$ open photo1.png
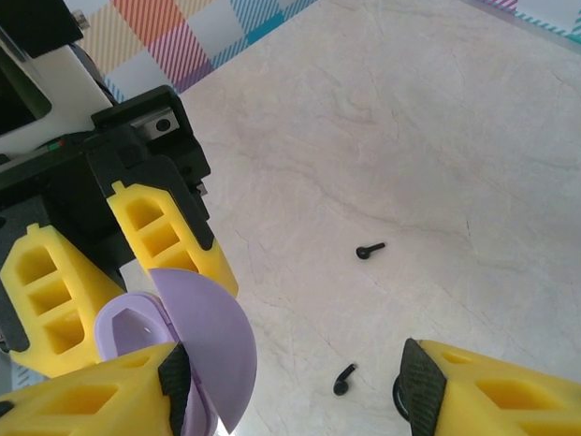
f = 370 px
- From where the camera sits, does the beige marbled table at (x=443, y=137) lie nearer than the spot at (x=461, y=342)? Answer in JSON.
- {"value": false}
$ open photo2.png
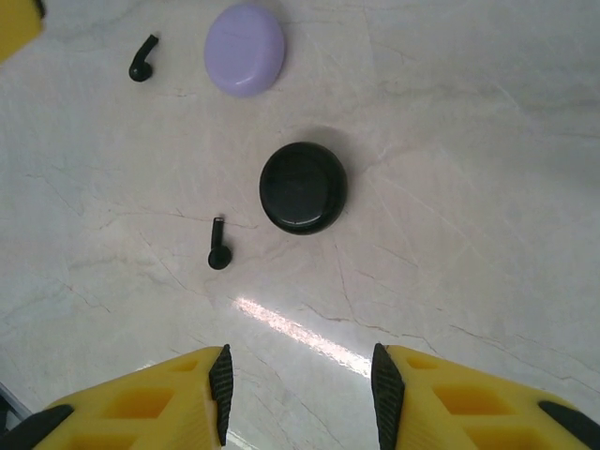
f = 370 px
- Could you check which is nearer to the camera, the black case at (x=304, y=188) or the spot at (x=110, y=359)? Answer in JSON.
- {"value": "black case at (x=304, y=188)"}
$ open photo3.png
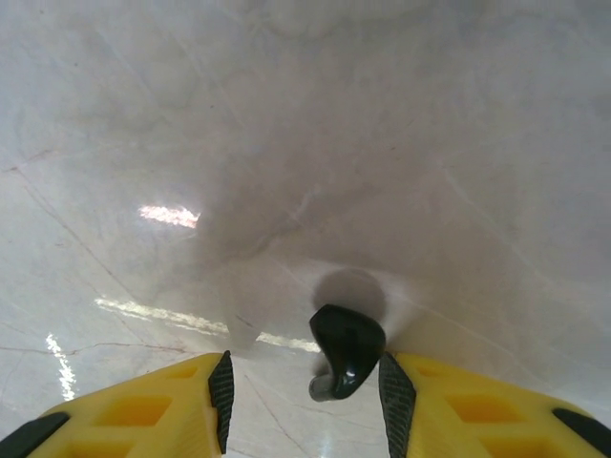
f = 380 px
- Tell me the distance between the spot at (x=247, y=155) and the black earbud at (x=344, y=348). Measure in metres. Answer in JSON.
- {"value_m": 0.046}
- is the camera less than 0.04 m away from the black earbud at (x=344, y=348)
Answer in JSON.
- {"value": false}
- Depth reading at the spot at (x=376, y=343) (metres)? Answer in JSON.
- {"value_m": 0.082}
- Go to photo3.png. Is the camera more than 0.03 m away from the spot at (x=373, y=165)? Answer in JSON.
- {"value": true}
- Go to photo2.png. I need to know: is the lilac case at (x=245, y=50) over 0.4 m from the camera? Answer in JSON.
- {"value": false}
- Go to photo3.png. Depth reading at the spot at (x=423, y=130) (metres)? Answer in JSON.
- {"value_m": 0.062}
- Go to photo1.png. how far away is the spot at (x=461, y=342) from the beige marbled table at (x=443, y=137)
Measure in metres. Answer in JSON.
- {"value_m": 0.248}
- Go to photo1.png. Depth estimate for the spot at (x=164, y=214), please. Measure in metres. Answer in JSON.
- {"value_m": 0.123}
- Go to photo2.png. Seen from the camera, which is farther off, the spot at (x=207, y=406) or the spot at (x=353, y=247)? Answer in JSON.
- {"value": "spot at (x=353, y=247)"}
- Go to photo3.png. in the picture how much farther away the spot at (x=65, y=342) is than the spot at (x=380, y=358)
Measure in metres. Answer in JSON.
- {"value_m": 0.022}
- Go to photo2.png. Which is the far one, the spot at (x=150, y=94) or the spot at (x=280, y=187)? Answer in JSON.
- {"value": "spot at (x=150, y=94)"}
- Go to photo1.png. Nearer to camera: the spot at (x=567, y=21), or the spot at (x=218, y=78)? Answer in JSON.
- {"value": "spot at (x=567, y=21)"}
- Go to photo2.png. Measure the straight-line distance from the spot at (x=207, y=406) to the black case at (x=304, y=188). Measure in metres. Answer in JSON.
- {"value_m": 0.132}
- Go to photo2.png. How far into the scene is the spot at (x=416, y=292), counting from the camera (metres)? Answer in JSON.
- {"value_m": 0.186}
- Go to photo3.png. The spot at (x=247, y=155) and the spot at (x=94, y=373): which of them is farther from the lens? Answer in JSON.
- {"value": "spot at (x=94, y=373)"}
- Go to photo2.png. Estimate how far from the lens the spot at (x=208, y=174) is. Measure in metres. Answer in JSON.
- {"value_m": 0.240}
